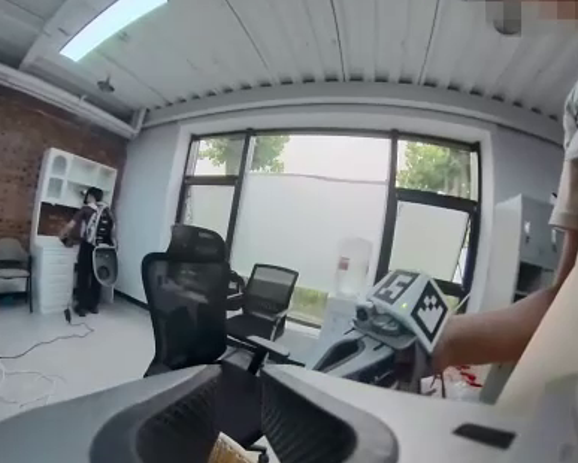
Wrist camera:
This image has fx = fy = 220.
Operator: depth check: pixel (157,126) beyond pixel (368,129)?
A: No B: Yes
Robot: B
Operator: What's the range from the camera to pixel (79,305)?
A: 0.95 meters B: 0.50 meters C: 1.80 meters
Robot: C
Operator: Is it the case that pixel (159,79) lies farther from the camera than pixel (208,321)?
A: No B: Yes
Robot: B
